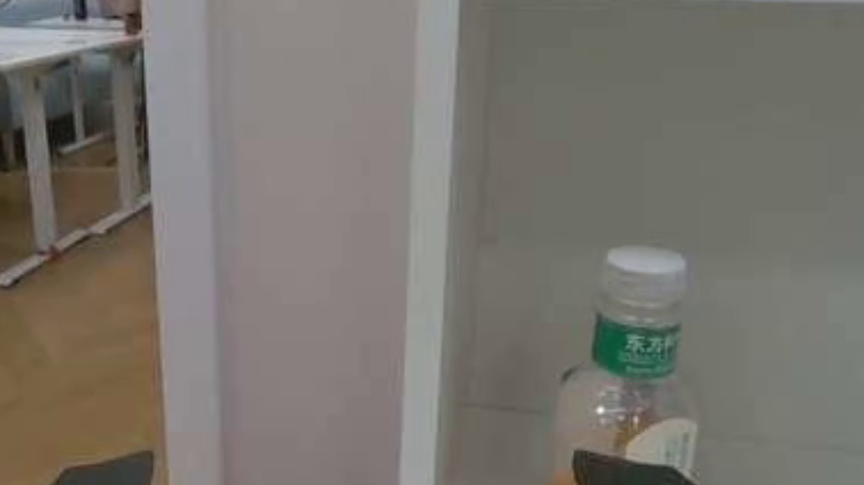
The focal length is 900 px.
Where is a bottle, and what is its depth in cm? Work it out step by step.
Position in the image: (622, 403)
Edge pixels: (560, 390), (692, 404)
Size in the image = √((692 − 560)² + (404 − 390)²) = 133 px
Real size ≈ 6.4 cm
Depth = focal length × real size ÷ size in the image = 900 × 6.4 ÷ 133 = 43.3 cm
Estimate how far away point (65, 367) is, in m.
2.395
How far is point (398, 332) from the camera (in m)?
0.723
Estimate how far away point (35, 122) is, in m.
2.949
